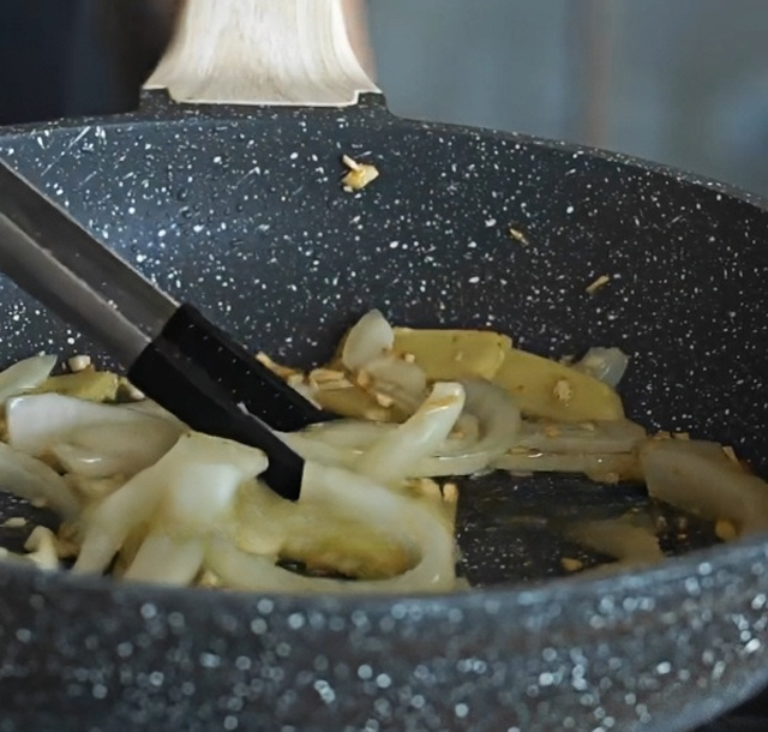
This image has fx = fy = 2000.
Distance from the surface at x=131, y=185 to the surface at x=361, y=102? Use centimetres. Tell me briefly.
The distance separating the surface at x=361, y=102 and the surface at x=131, y=185 is roughly 7.2 centimetres.
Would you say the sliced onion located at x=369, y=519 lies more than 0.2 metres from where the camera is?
Yes.
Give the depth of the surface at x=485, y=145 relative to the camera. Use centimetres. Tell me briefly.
The surface at x=485, y=145 is at a depth of 57.9 centimetres.
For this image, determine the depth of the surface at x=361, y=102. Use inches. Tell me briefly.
From the lens, the surface at x=361, y=102 is about 23.1 inches away.
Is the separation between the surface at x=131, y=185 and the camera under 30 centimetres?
No.
